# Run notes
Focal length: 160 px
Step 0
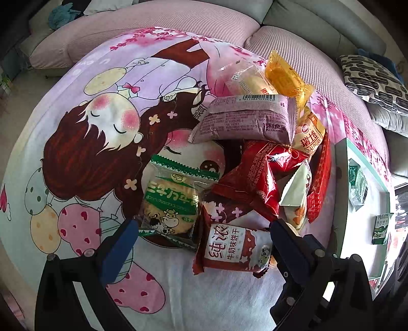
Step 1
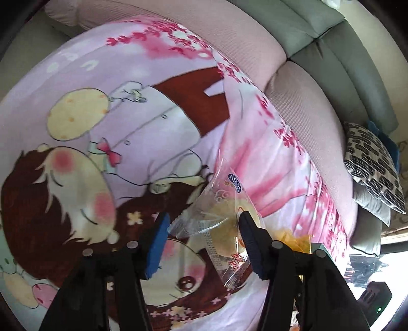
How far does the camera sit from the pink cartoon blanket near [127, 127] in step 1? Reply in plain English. The pink cartoon blanket near [127, 127] in step 1 appears at a camera distance of 0.121 m.
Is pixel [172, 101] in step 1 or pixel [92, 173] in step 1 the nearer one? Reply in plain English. Weighing pixel [172, 101] in step 1 against pixel [92, 173] in step 1 for camera distance, the nearer is pixel [92, 173] in step 1.
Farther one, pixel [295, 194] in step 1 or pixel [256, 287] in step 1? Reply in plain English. Of the two, pixel [295, 194] in step 1 and pixel [256, 287] in step 1, the farther is pixel [295, 194] in step 1.
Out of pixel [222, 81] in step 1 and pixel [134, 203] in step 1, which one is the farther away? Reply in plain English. Ranking pixel [222, 81] in step 1 and pixel [134, 203] in step 1 by depth, the farther comes out as pixel [222, 81] in step 1.
